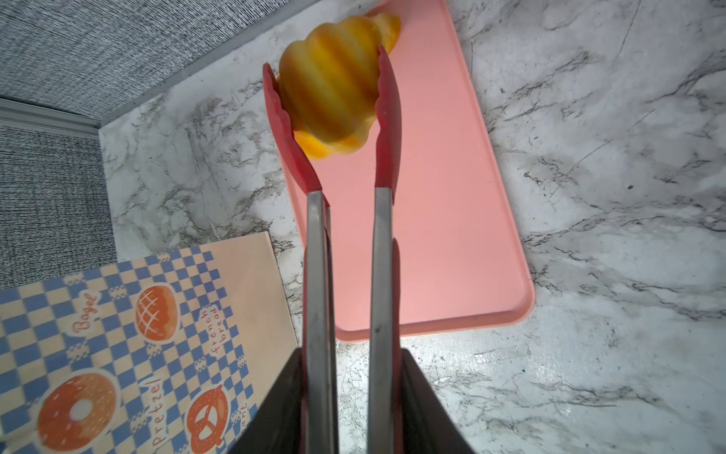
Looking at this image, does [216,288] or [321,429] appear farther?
[216,288]

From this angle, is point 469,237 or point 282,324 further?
point 282,324

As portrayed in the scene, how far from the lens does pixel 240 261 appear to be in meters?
0.356

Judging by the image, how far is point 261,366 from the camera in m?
0.339

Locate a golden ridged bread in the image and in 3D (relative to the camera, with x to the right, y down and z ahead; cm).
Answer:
[334, 86], at (-0.9, -6.2, 12.7)

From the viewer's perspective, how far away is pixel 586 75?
0.244 m

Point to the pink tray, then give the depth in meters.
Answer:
[452,235], 0.301 meters

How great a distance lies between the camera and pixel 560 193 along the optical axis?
259 millimetres

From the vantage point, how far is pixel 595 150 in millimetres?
246

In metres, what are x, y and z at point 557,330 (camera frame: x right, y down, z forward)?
(0.217, 0.111, 0.268)

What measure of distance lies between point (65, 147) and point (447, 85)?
0.883 meters

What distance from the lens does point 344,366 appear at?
1.244 feet

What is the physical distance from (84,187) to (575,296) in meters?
1.002

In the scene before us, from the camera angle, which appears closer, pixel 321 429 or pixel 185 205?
pixel 321 429

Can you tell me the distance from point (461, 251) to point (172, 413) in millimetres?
331

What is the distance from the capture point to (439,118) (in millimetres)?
297

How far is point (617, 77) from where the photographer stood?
23.6 cm

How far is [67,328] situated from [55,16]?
0.463m

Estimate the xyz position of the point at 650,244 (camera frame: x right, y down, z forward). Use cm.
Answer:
(27.6, 2.2, 23.4)
